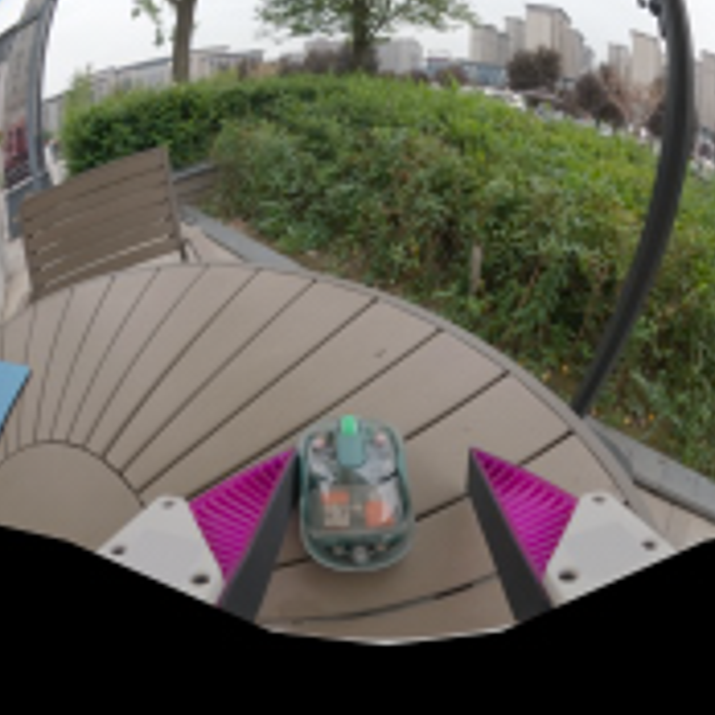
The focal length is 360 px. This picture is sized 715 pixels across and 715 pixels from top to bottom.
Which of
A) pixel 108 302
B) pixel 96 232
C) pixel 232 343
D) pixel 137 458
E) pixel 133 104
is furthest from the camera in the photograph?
pixel 133 104

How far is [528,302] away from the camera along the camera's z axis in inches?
48.95

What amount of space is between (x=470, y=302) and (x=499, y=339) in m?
0.19

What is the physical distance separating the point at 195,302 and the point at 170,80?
5.07 metres

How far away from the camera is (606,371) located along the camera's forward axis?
0.59 meters

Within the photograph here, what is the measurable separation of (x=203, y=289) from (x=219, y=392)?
6.17 inches

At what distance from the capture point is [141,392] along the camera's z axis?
25.0 centimetres

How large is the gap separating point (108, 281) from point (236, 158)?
227.9 centimetres

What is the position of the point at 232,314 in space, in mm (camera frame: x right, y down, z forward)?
(-120, -39, 327)

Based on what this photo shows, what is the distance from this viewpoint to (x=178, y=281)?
1.229 ft

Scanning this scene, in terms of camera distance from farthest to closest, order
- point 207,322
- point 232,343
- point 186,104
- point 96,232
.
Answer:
point 186,104 → point 96,232 → point 207,322 → point 232,343

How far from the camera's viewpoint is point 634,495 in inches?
6.86

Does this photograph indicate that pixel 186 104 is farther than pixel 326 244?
Yes

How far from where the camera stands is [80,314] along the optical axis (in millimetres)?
327

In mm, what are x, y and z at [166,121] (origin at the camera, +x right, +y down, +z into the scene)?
(-1778, -2018, 2332)

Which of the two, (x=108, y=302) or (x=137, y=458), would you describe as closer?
(x=137, y=458)

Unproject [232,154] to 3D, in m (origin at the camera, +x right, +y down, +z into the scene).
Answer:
(-0.941, -1.430, 2.183)

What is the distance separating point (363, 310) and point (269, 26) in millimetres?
6475

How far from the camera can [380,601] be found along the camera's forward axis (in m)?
0.15

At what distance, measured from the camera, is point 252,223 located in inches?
88.91

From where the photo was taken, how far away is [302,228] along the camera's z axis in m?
2.02

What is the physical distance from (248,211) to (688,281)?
252.7 centimetres

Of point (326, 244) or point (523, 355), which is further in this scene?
point (326, 244)
